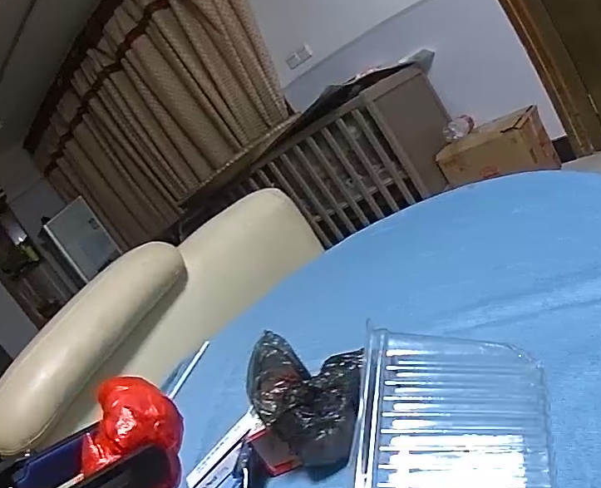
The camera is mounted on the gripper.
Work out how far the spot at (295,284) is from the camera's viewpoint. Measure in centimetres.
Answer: 95.9 centimetres
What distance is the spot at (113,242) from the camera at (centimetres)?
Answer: 455.6 centimetres
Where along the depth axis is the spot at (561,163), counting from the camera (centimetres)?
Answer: 255.8 centimetres
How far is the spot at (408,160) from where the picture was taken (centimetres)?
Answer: 237.6 centimetres
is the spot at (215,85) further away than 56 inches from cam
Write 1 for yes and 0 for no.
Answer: 1
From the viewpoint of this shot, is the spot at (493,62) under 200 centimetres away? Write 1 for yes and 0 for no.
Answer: 0
